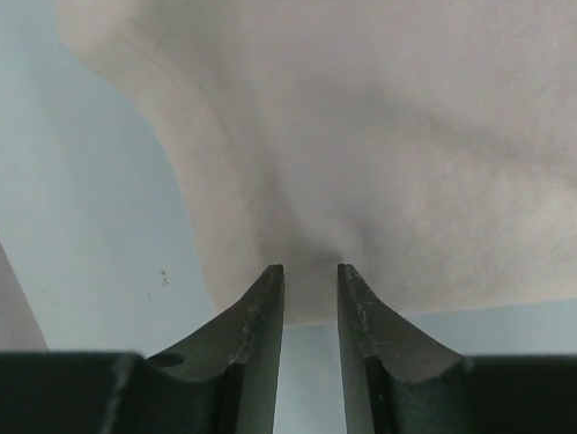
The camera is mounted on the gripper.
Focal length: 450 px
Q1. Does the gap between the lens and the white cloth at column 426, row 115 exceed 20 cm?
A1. No

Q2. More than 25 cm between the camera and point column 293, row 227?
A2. No

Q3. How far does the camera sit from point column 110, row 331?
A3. About 22.6 cm

